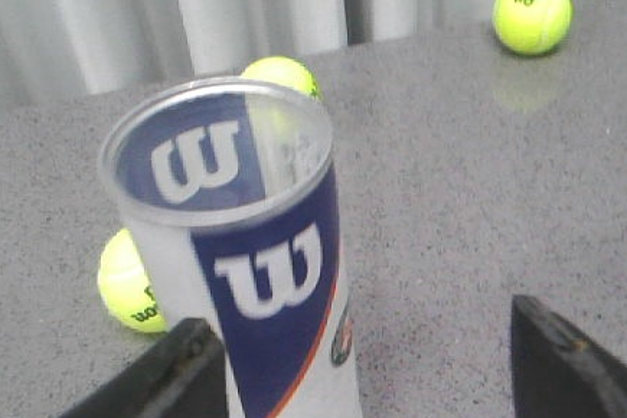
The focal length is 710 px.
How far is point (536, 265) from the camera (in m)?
0.457
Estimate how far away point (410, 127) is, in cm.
57.7
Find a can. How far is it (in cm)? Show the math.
Location: (216, 170)
Endpoints: (159, 306), (347, 286)
Span in the image = sqrt((347 - 159)^2 + (306 - 286)^2) = 189 px
Physical span ≈ 6.7 cm
Depth = focal length * physical span / span in the image = 710 * 6.7 / 189 = 25.2 cm
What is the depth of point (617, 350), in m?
0.405
